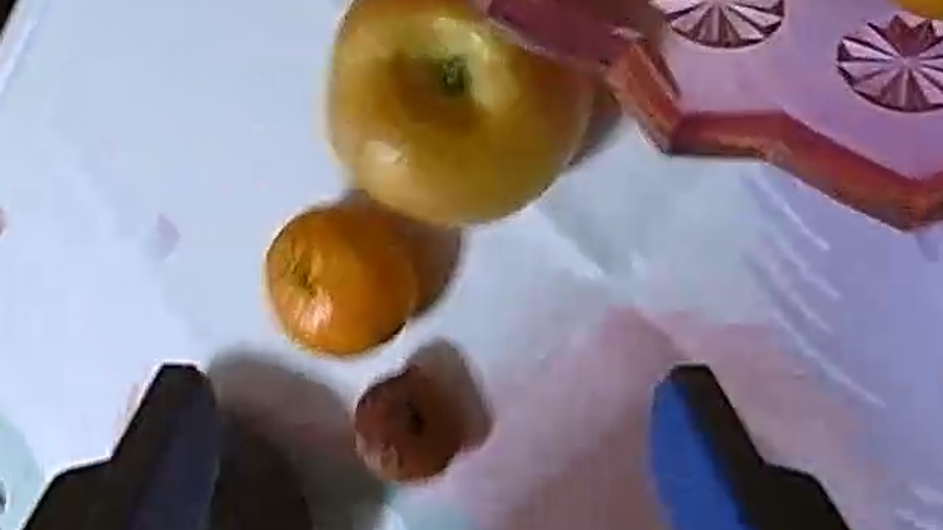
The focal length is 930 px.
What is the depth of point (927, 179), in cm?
14.3
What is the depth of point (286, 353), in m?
0.302
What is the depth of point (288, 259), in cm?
25.6
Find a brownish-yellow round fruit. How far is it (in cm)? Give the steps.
Pixel: (450, 120)
Edges: (344, 20), (542, 192)
Size in pixels = √((542 - 344)² + (192 - 20)²) = 262 px
Physical size ≈ 6.3 cm
Distance = focal length · physical size / size in pixels = 930 · 6.3 / 262 = 22.4 cm
